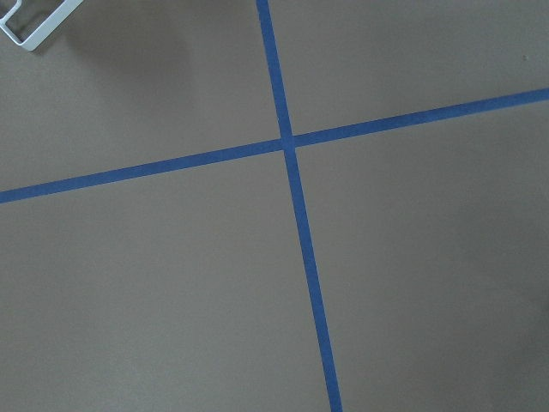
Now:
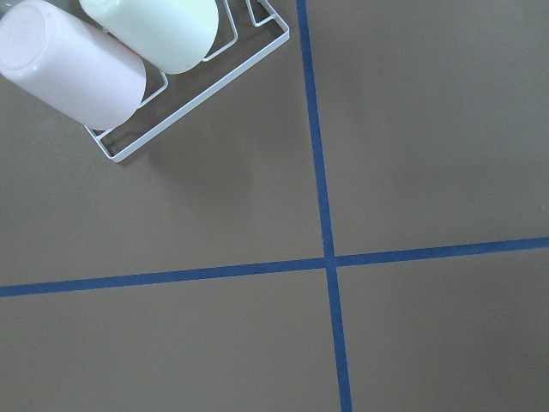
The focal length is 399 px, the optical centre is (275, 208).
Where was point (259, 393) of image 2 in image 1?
[223, 287]
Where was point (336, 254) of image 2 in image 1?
[294, 133]
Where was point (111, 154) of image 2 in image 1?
[21, 40]
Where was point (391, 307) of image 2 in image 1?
[357, 186]
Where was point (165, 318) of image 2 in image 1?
[113, 221]
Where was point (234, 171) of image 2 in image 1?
[168, 47]
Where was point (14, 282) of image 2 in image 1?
out of view
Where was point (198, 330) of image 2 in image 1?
[151, 230]
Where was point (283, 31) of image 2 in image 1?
out of view
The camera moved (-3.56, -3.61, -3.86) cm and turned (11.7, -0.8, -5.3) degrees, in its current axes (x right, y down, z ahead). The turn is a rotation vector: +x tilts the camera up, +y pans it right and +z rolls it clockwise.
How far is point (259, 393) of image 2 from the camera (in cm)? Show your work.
Same point in image 1: (223, 287)
Lens distortion: small
Without the rotation = (223, 287) rotated by (-11.7, 0.8, 5.3) degrees = (214, 371)
Disparity in x = 214 - 259 = -45 px
Pixels from centre = 214 - 275 = -61 px
Depth = (focal length * move right - pixels from centre * move ahead) / disparity = (399 * (-3.56) - (-61) * (-3.86)) / (-45) = (-1420.44 - 235.46) / (-45) = -1655.9 / (-45) = 36.8 cm
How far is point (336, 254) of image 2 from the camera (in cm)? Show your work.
Same point in image 1: (294, 133)
Lens distortion: small
Without the rotation = (294, 133) rotated by (-11.7, 0.8, 5.3) degrees = (302, 217)
Disparity in y = 217 - 254 = -37 px
Pixels from centre = 217 - 208 = 9 px
Depth = (focal length * move down - pixels from centre * move ahead) / disparity = (399 * (-3.61) - 9 * (-3.86)) / (-37) = (-1440.39 - (-34.74)) / (-37) = -1405.65 / (-37) = 38.0 cm
